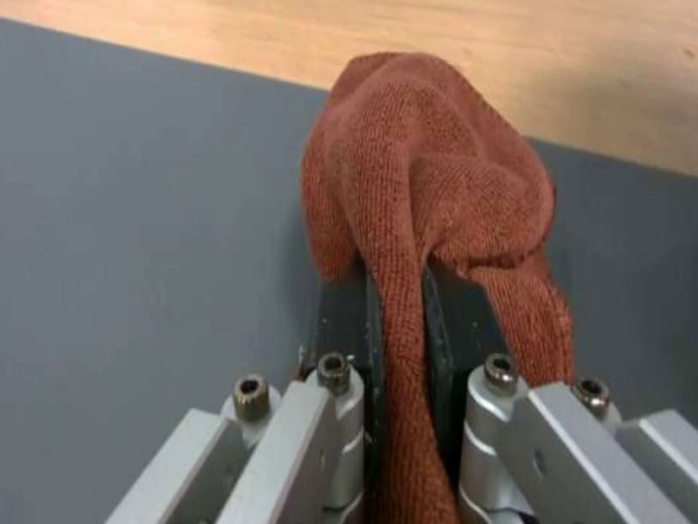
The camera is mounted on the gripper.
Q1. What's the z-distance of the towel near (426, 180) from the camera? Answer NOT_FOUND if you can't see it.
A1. 0.132m

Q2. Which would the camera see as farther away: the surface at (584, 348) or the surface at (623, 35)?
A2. the surface at (623, 35)

